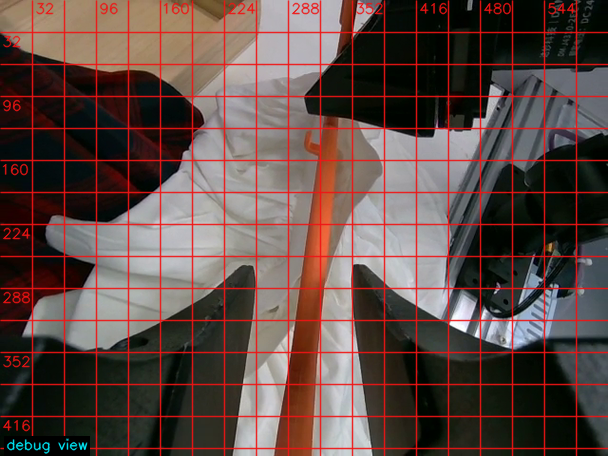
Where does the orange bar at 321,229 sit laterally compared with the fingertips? right: 12 millimetres
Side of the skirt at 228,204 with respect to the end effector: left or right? left
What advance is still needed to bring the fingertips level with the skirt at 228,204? 122 millimetres
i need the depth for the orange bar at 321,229 171 millimetres
